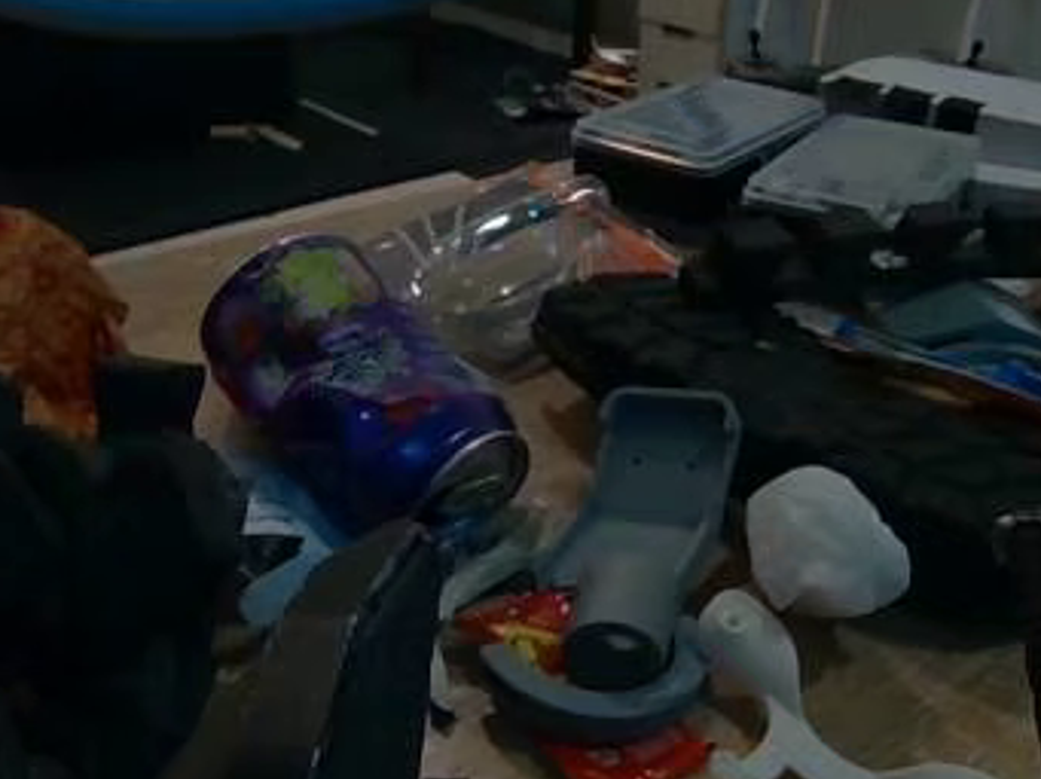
The can @ (337, 371) is roughly 0.067 metres across.
From the viewpoint of this photo, the can @ (337, 371) is 0.398 metres away.
